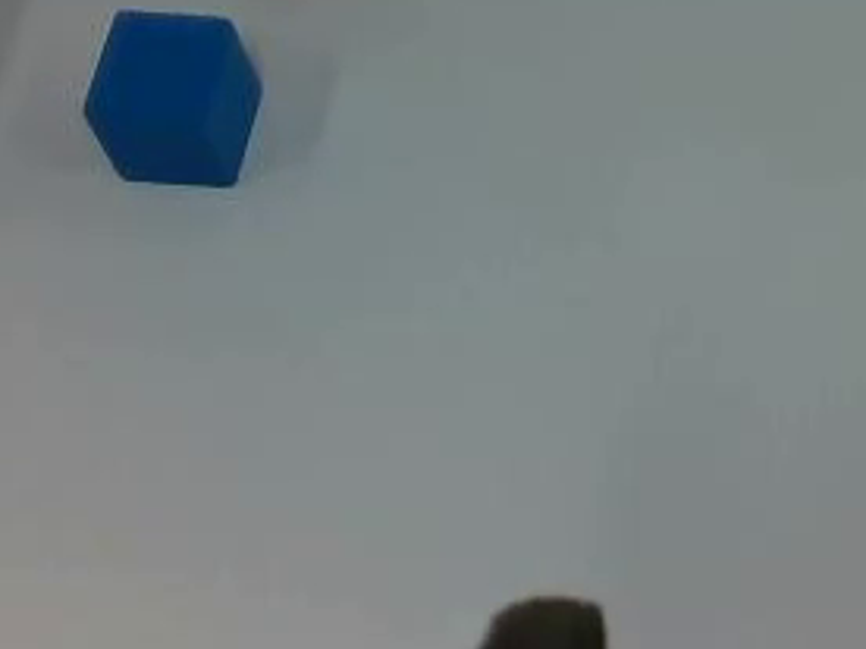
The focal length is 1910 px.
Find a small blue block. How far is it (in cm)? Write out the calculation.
Position in the image: (171, 108)
Endpoints: (90, 92), (259, 105)
Size in pixels = √((259 − 90)² + (105 − 92)²) = 169 px
Physical size ≈ 4.1 cm
Depth = focal length × physical size / size in pixels = 1910 × 4.1 / 169 = 46.3 cm
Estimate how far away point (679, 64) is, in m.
0.474
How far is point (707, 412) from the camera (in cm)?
42.5
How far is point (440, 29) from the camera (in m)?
0.484
